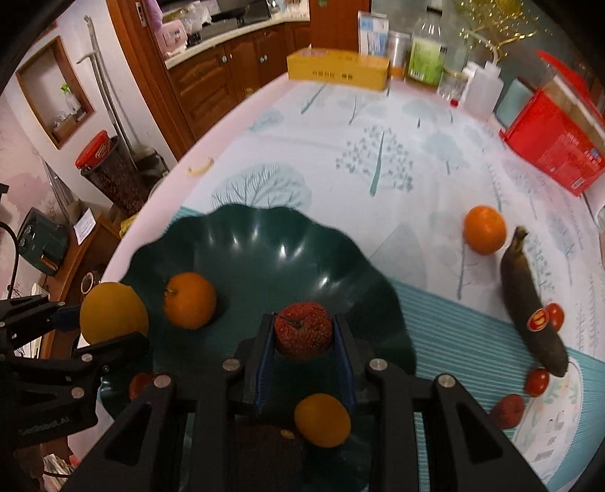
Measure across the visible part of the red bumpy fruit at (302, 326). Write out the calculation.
Real span ≈ 3.0 cm
Endpoints: (299, 302), (307, 360)
Span in pixels = √((307 - 299)² + (360 - 302)²) = 59 px
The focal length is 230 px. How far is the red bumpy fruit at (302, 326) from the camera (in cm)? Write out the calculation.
Depth = focal length × real span / span in pixels = 230 × 3.0 / 59 = 11.7 cm
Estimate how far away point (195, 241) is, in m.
0.171
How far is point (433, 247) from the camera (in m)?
0.179
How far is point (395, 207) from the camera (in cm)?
19.8
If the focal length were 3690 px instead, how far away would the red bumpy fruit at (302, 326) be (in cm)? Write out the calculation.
Depth = focal length × real span / span in pixels = 3690 × 3.0 / 59 = 187.6 cm
